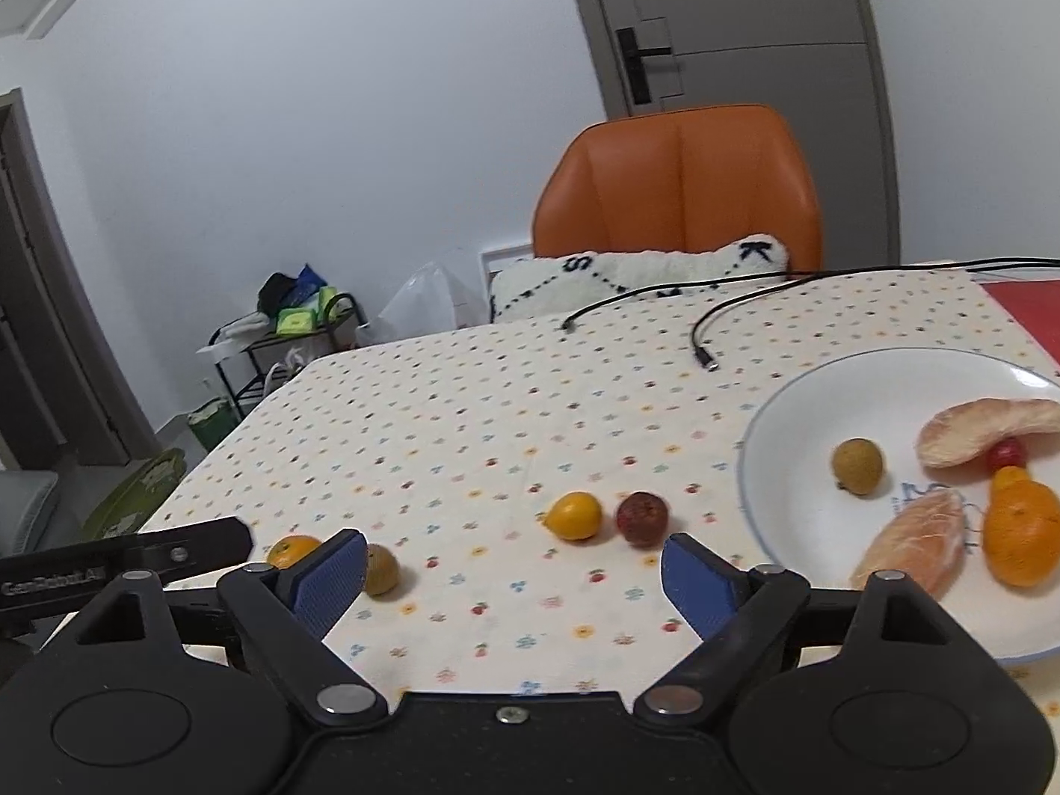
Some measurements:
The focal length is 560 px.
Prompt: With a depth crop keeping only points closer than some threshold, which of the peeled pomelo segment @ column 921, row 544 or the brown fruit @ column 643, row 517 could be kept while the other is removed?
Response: the peeled pomelo segment

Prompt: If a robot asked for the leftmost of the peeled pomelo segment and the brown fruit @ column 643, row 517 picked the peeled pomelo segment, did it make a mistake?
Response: yes

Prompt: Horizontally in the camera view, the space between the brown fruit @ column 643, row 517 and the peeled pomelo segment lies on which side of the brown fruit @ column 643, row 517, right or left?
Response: right

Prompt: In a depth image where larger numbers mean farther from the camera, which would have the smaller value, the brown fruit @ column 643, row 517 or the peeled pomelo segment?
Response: the peeled pomelo segment

